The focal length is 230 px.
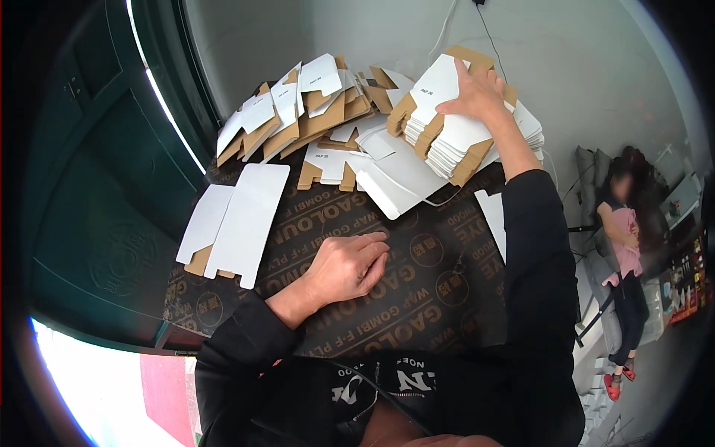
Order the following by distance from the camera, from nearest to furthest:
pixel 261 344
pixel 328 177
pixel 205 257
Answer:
pixel 261 344
pixel 205 257
pixel 328 177

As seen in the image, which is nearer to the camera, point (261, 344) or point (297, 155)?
point (261, 344)

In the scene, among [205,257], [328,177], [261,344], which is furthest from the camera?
[328,177]

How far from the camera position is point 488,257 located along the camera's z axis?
39.8 cm

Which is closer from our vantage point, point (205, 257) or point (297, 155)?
point (205, 257)

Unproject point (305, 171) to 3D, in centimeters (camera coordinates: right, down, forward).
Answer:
(-13.1, -11.0, 44.2)

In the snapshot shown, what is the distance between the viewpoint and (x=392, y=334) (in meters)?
0.328

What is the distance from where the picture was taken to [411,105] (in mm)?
394

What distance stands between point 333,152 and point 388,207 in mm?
179

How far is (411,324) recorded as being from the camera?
0.337 metres

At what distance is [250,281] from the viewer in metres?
0.322

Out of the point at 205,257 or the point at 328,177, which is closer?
the point at 205,257

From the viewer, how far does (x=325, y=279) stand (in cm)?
27.5

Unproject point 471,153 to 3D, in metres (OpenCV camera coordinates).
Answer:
(0.170, -0.122, 0.344)

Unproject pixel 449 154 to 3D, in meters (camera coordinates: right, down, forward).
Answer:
(0.134, -0.123, 0.362)

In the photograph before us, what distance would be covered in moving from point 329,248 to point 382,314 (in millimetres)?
143

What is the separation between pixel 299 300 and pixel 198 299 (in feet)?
0.727

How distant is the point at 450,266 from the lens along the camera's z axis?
387 millimetres

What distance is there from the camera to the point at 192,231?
34.8 centimetres

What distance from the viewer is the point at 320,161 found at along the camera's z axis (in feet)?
1.485

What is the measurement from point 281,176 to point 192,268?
0.252 meters

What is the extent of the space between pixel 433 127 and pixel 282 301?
14.54 inches

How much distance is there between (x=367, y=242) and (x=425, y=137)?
0.743ft
